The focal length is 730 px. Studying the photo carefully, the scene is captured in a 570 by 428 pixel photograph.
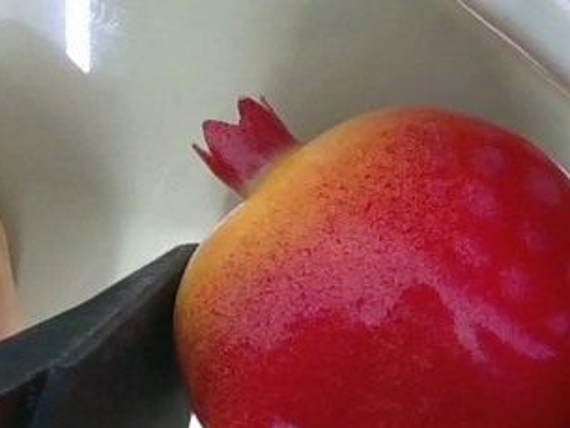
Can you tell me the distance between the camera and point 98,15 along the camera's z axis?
0.15 m

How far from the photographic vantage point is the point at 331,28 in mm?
146

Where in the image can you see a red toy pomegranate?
(410, 329)

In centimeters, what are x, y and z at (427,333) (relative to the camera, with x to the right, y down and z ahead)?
(1.8, 1.5, 9.4)

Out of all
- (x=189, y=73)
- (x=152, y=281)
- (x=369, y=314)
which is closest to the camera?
(x=369, y=314)

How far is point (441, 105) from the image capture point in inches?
5.96

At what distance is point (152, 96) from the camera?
0.514ft

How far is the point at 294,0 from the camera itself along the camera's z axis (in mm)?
145

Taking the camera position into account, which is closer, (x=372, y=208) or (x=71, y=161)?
(x=372, y=208)

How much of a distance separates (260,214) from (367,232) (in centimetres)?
1.7

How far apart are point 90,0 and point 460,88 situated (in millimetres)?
76

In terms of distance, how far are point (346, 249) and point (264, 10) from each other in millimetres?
67

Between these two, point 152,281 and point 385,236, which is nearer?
point 385,236

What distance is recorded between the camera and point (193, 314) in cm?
11.2

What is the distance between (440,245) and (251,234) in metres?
0.03

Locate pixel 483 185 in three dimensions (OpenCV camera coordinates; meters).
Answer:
(0.027, -0.004, 0.097)

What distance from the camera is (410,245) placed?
0.313 ft

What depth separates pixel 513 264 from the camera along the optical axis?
0.09m
